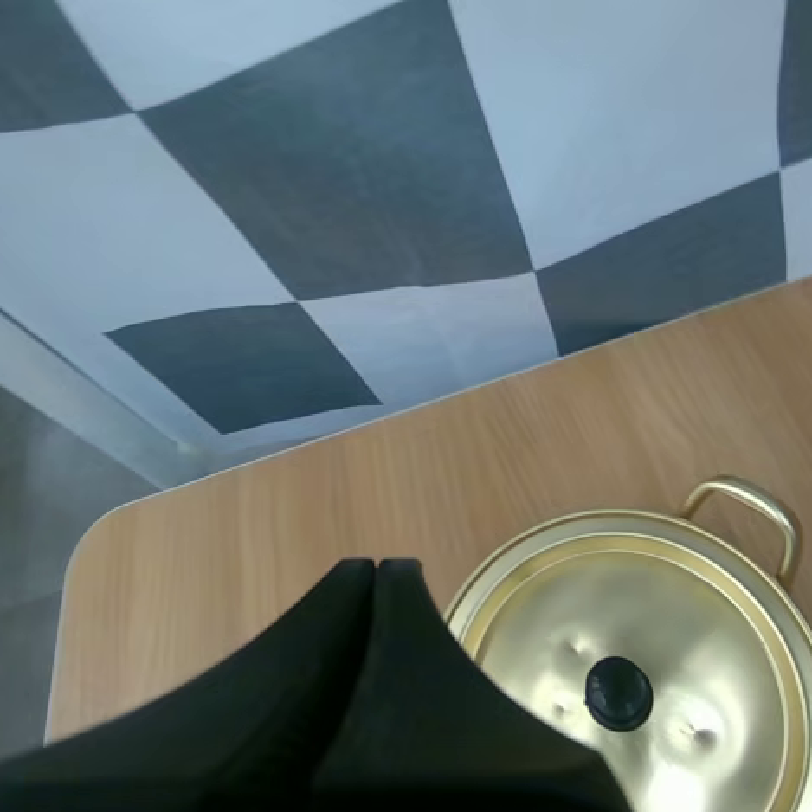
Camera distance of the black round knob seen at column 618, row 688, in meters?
Roughly 0.272 meters
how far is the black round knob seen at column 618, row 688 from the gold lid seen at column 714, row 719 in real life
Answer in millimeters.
Roughly 42 millimeters
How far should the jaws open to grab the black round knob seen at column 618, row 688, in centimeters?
Roughly 2.6 centimeters
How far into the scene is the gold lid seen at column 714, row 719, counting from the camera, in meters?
Roughly 0.274 meters
